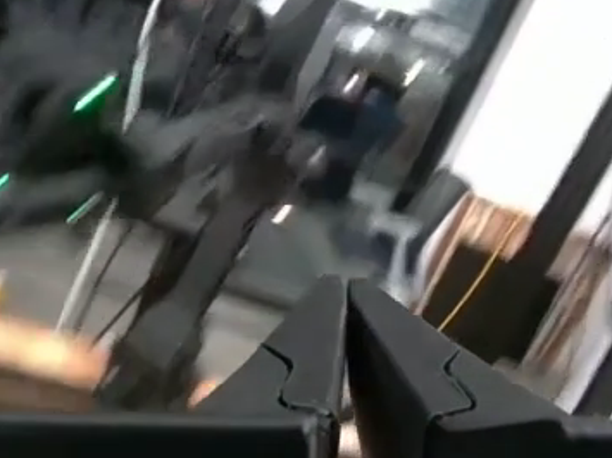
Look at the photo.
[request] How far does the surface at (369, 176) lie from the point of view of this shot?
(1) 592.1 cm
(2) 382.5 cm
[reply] 2
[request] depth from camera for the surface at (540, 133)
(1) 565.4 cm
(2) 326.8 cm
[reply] 2
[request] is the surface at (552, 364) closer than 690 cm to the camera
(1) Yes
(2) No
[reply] 1
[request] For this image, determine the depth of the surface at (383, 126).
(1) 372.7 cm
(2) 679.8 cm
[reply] 1
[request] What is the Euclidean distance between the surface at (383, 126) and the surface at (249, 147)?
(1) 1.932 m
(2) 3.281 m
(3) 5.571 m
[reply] 2
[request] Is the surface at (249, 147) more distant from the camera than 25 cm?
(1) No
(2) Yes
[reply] 2
